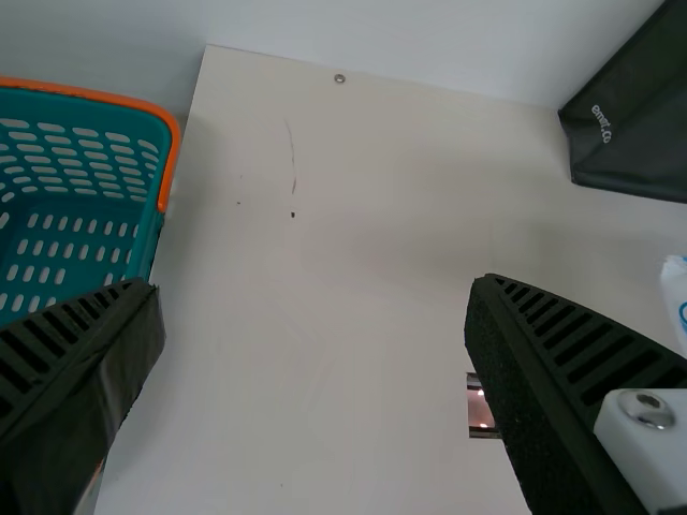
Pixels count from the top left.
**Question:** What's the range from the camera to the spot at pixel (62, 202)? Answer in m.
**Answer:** 0.545

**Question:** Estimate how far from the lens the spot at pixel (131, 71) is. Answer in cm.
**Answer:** 54.8

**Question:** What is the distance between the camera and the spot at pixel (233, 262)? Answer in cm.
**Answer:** 41.4

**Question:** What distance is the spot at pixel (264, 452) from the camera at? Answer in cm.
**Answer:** 35.4

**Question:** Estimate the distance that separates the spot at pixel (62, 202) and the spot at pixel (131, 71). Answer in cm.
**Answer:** 19.5

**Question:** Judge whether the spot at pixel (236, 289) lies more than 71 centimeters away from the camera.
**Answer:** No

